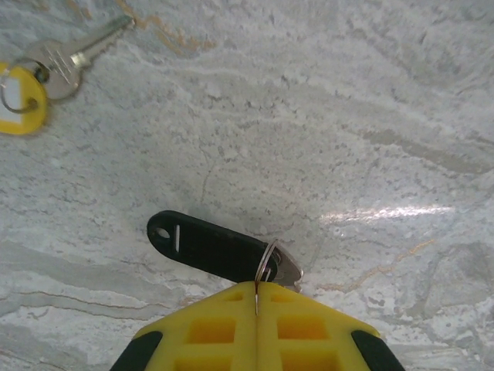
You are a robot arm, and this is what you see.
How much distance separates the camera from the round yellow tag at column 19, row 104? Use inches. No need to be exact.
4in.

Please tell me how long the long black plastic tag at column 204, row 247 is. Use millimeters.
42mm.

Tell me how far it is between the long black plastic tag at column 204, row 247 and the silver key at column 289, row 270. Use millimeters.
33mm.

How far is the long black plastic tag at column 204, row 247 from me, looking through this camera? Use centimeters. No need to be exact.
11cm.

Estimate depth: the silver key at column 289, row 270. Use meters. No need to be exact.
0.11m.

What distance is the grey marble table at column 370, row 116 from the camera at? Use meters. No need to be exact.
0.10m.

